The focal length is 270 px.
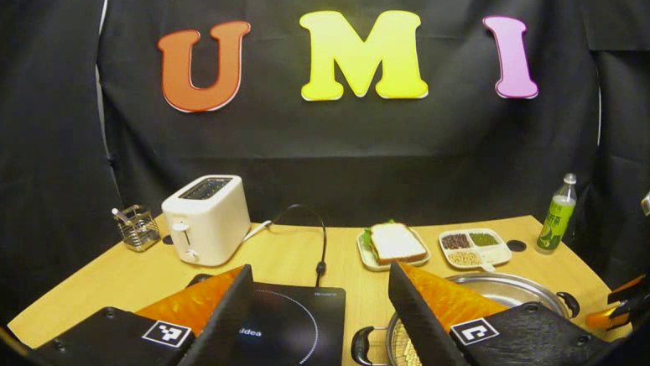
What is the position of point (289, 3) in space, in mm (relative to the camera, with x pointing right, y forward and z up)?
(-98, 570, 548)

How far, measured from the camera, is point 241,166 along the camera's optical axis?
0.732 m

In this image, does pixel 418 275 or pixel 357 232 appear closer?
pixel 418 275

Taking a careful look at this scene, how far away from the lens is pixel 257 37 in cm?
61.0

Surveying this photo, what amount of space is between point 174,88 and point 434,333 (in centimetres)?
84.4

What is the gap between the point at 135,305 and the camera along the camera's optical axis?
1.151 ft

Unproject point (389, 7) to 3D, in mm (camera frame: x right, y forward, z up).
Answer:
(178, 560, 532)

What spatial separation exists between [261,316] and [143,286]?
0.279 m

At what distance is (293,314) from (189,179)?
0.590m

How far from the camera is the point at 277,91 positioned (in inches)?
26.15

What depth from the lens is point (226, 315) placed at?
10.3cm

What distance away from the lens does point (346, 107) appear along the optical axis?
669mm

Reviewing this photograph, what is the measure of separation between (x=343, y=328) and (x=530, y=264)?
42.4 centimetres

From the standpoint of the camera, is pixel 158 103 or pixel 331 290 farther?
pixel 158 103

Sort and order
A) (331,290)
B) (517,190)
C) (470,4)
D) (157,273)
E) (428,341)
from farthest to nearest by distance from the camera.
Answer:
1. (517,190)
2. (470,4)
3. (157,273)
4. (331,290)
5. (428,341)

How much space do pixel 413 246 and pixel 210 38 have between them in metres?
0.806

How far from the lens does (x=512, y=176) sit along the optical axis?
68.7 cm

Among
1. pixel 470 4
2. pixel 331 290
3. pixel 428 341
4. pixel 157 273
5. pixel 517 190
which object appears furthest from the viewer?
pixel 517 190

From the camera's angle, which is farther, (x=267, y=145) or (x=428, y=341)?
(x=267, y=145)

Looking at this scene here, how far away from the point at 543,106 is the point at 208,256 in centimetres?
102.0

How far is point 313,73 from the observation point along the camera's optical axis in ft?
2.119

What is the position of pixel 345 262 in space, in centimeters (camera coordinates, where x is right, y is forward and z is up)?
(4.4, 54.3, -19.1)

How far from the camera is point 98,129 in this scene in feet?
2.045
